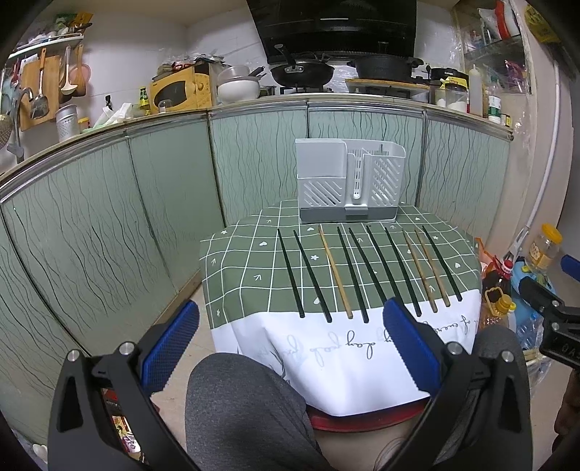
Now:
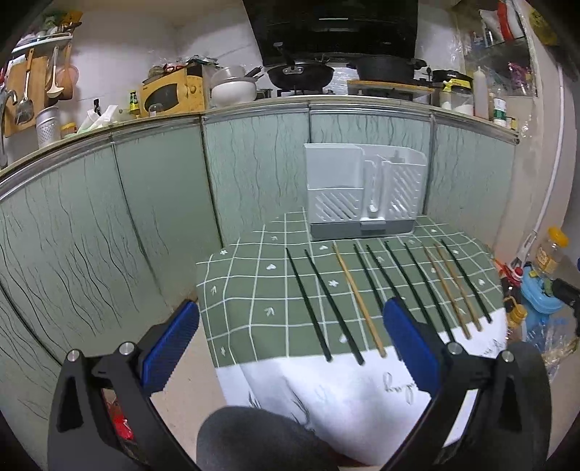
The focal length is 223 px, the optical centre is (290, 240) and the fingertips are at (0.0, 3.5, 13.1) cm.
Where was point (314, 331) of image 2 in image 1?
[293, 293]
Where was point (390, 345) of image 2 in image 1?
[357, 310]
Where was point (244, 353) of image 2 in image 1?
[234, 311]
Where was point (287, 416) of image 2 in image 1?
[267, 366]
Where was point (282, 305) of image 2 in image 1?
[268, 273]
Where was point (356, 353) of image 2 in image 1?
[326, 313]
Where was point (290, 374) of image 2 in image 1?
[269, 326]
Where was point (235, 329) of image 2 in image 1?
[229, 292]
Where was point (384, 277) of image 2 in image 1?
[361, 254]
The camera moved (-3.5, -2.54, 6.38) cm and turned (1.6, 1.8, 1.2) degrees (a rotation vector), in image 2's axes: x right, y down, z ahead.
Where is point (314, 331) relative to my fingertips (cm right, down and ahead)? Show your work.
In image 1: (293, 293)
Lens distortion: too large to triangulate
Depth by eye ≈ 26.7 cm
Right of the camera ≈ 3.1 cm
Down from the camera ≈ 11.6 cm
From the fingertips = (right, down, depth) - fingertips = (3.1, 11.6, 26.7) - (0.0, 3.5, 13.1) = (3.1, 8.1, 13.6) cm
Would closing now pinch that exact spot? no
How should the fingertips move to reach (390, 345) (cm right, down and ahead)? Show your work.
In image 1: (357, 310)
Lens distortion: too large to triangulate
Depth by eye ≈ 23.7 cm
Right of the camera ≈ 12.6 cm
Down from the camera ≈ 13.1 cm
From the fingertips = (right, down, depth) - fingertips = (12.6, 13.1, 23.7) - (0.0, 3.5, 13.1) = (12.6, 9.6, 10.6) cm
Would closing now pinch that exact spot? no
